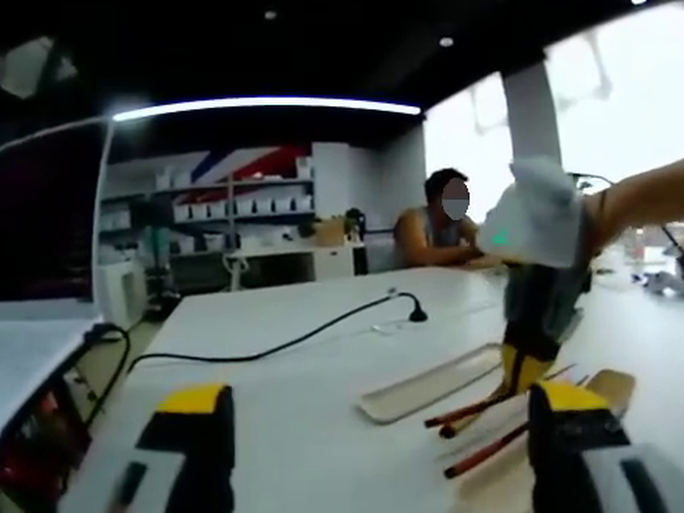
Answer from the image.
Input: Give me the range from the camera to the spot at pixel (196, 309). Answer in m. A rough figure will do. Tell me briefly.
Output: Depth: 0.8 metres.
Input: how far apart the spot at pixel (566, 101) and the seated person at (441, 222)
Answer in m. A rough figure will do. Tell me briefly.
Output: Around 2.1 metres, point to point.
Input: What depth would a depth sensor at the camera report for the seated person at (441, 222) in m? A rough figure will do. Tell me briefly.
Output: Close to 1.4 metres.
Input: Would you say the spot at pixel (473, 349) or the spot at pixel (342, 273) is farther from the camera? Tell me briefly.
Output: It would be the spot at pixel (342, 273).
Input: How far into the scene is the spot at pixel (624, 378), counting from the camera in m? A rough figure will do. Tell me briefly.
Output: Estimated at 0.2 metres.
